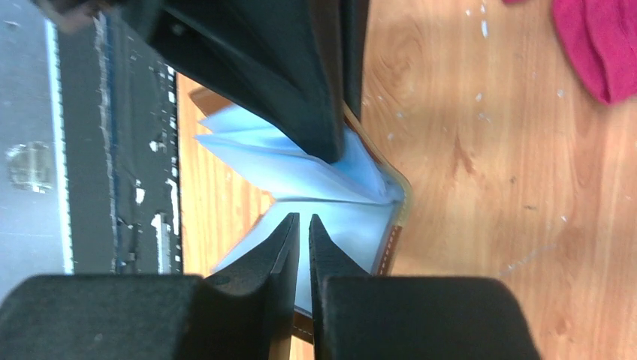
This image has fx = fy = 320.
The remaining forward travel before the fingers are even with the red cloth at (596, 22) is eighty-three millimetres.
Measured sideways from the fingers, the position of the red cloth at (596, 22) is one hundred forty-seven millimetres to the right.
